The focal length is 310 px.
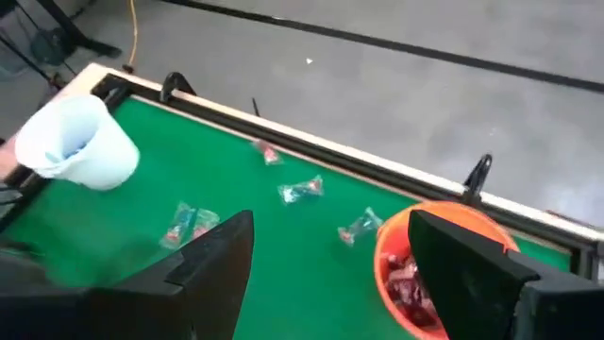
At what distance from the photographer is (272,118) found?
5.657 feet

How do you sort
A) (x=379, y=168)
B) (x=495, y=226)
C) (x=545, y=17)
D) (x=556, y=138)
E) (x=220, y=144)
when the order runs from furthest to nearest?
(x=545, y=17) → (x=556, y=138) → (x=220, y=144) → (x=379, y=168) → (x=495, y=226)

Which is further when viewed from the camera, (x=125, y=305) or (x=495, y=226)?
(x=495, y=226)

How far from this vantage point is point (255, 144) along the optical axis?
56.3 centimetres

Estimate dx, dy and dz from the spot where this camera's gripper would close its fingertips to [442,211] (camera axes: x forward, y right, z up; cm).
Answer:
(23.8, 14.2, -2.8)

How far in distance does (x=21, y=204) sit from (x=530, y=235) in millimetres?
857

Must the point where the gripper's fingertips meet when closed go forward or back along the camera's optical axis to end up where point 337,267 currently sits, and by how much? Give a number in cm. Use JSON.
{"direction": "forward", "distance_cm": 33.5}

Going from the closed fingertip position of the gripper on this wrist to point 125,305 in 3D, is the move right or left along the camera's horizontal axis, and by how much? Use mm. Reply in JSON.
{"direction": "left", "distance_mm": 35}

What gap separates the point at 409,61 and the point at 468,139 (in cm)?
61.0

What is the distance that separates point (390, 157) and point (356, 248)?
3.620 ft

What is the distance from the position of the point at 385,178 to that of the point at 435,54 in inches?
63.55

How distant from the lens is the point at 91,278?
483mm

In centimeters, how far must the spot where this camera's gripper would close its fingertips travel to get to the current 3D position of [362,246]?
36.5

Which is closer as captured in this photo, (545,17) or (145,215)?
(145,215)

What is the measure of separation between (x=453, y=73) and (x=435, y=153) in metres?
0.561

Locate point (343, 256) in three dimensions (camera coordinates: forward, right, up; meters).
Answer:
(0.451, 0.052, -0.127)

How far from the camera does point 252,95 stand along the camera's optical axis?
1832 mm

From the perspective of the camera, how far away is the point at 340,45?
195.5 centimetres

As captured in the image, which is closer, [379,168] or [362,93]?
[379,168]

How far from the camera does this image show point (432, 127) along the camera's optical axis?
1.545m

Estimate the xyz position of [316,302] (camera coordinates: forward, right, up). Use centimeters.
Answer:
(42.4, 1.2, -18.4)

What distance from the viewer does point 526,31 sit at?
1.799m

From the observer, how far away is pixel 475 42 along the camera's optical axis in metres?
1.808

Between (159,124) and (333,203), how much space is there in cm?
40.4

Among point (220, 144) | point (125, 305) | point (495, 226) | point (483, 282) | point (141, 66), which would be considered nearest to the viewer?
point (125, 305)

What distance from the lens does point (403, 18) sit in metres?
2.008

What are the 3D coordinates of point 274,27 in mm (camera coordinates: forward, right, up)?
(2147, -238, 998)
